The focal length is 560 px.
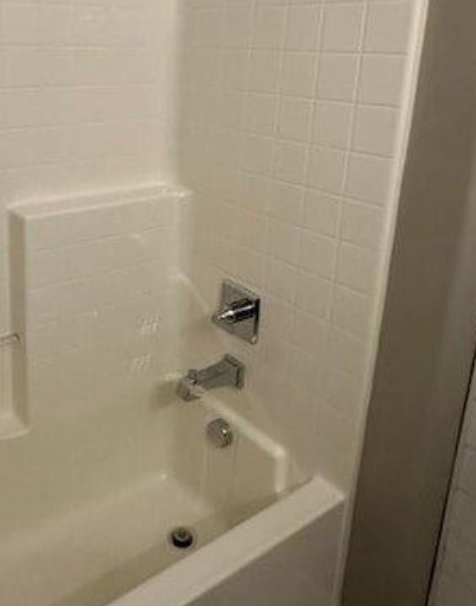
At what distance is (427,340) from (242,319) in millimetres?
444

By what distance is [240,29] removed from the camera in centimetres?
127

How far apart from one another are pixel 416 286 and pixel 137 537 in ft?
3.39

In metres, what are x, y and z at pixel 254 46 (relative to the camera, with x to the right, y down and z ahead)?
(0.04, -0.60, 1.26)

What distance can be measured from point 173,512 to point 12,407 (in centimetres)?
57

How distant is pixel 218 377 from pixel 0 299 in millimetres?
613

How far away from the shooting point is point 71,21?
3.96 feet

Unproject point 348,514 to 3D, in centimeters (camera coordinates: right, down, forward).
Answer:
(23, 46, 147)

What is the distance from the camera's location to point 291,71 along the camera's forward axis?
1.21m

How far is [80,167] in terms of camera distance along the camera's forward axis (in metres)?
1.37

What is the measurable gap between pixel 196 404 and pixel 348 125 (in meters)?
0.90

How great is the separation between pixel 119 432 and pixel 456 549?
33.5 inches

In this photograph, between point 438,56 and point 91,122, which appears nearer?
point 438,56

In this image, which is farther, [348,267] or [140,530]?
[140,530]

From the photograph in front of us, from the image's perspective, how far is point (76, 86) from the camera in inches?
50.3

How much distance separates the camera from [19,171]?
1264mm

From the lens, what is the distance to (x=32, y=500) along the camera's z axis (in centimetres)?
157

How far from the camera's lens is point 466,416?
4.42ft

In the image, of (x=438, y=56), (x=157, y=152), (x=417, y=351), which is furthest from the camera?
(x=157, y=152)

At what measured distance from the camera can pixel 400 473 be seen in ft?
4.39

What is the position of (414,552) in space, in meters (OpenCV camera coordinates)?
(0.35, 0.51, 1.43)

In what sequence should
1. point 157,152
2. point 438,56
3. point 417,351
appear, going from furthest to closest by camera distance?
point 157,152 > point 417,351 > point 438,56
